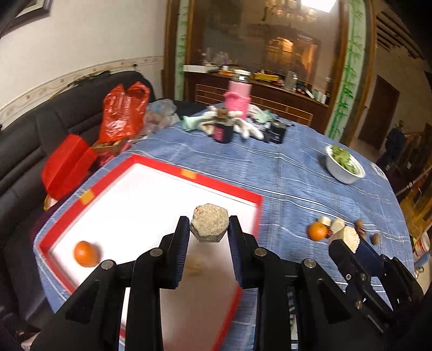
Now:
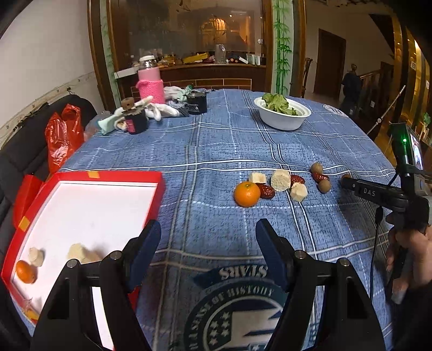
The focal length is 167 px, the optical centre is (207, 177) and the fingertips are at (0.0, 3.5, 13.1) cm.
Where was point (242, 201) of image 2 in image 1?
[314, 236]
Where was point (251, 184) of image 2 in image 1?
[322, 225]
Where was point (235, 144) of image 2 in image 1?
[309, 185]
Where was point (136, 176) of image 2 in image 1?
[238, 192]
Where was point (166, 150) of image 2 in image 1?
[257, 173]
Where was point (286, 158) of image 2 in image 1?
[341, 208]
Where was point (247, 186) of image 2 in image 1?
[320, 226]
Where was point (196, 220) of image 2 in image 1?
[283, 243]
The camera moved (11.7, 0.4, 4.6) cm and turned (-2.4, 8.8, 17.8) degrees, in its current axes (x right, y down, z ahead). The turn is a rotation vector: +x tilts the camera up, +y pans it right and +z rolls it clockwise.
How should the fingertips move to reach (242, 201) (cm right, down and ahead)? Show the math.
Same point in image 1: (314, 236)
Lens distortion: too large to triangulate
Depth by eye ≈ 20.2 cm
Right of the camera ≈ 4.3 cm
Down from the camera ≈ 3.1 cm
Offset = (right, down, depth) - fingertips = (4.3, 3.1, 20.2) - (0.0, 3.5, 13.1) = (4.3, -0.4, 7.1) cm
If I closed now, would that point be between the fingertips? no
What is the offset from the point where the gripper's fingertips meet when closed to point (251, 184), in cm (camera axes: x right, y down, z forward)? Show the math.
Same point in image 1: (322, 225)
Lens distortion: too large to triangulate
Depth by eye ≈ 20.5 cm
Right of the camera = (x - centre x) × depth / focal length = (251 - 207) × 20.5 / 167 = 5.4 cm
Down from the camera = (y - centre y) × depth / focal length = (184 - 177) × 20.5 / 167 = 0.9 cm
Offset = (right, down, depth) - fingertips = (5.4, 0.9, 20.5) - (0.0, 3.5, 13.1) = (5.4, -2.6, 7.4) cm
If I closed now, would that point be between the fingertips? no
